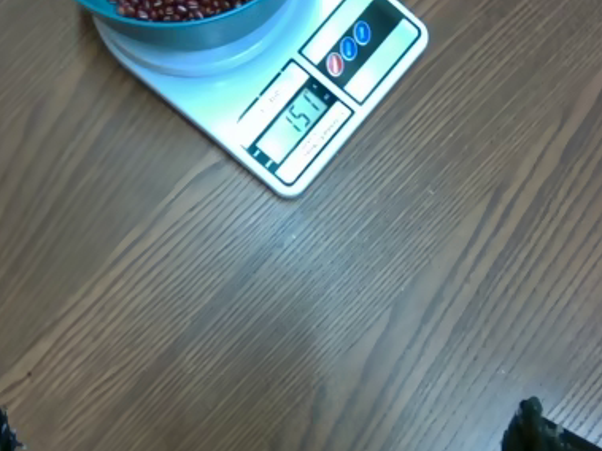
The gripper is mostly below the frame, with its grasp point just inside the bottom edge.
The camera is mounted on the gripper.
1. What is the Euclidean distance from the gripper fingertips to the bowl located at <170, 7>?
About 0.294m.
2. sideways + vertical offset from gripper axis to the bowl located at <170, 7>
Left 0.058m and up 0.070m.
